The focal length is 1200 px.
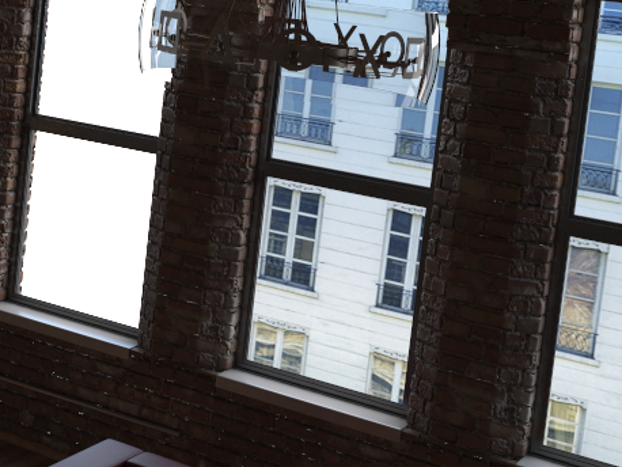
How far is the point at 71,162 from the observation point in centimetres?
639

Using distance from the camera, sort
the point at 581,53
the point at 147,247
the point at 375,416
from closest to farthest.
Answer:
the point at 581,53, the point at 375,416, the point at 147,247

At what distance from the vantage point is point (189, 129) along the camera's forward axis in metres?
5.84

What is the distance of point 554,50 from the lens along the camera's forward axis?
16.5ft

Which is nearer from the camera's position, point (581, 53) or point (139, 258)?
point (581, 53)

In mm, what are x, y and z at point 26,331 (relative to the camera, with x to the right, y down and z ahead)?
(-1515, 526, 6440)

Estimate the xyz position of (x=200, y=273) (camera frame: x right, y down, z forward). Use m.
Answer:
(-0.54, 0.19, 5.93)

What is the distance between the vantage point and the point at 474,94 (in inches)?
205

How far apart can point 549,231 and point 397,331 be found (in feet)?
2.95

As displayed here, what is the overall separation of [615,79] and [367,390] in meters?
1.83

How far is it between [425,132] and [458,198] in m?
0.40

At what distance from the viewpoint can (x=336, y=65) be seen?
9.34ft

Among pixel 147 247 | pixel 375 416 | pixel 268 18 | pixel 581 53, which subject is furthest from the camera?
pixel 147 247

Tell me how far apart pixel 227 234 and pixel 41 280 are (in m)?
1.30

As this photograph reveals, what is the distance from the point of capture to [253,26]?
2.82 meters

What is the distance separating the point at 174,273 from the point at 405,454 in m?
1.39

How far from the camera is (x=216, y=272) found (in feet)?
19.4

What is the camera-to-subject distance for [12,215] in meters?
6.57

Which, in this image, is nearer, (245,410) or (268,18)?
(268,18)

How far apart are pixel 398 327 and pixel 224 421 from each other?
3.22ft

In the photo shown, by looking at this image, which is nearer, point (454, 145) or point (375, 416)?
point (454, 145)

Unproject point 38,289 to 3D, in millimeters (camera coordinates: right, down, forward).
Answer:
(-1489, 311, 6593)

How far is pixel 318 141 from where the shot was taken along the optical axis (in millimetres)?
5764
